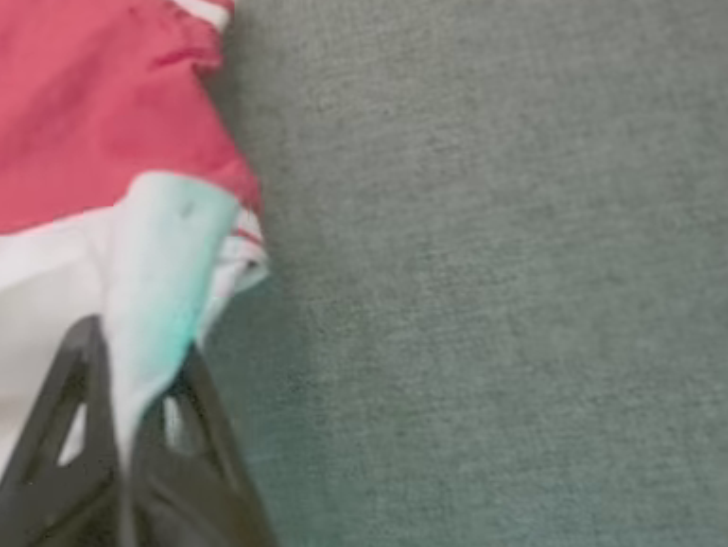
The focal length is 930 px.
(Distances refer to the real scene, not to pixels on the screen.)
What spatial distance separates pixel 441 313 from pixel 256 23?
0.083m

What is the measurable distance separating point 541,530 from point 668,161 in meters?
0.072

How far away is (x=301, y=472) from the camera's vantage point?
180 millimetres

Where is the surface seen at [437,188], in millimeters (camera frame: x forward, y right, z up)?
(197, 14, 17)

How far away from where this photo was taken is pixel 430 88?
8.07 inches

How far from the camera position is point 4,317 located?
11.2cm

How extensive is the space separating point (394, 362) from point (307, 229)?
0.033 meters

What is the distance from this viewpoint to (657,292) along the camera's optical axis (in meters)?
0.183

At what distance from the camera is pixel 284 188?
0.201 meters

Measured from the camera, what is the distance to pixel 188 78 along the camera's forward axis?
18.2 cm

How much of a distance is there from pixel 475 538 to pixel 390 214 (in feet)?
0.209

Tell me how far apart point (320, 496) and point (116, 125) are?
0.083 meters

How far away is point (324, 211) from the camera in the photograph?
198mm

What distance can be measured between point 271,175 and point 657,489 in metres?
0.093

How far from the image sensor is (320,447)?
18.1 centimetres

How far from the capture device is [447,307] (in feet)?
0.615

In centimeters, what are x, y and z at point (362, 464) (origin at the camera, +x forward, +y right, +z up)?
(17.9, -0.1, -3.6)

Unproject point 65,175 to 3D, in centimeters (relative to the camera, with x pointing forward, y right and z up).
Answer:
(18.2, -5.9, 2.0)
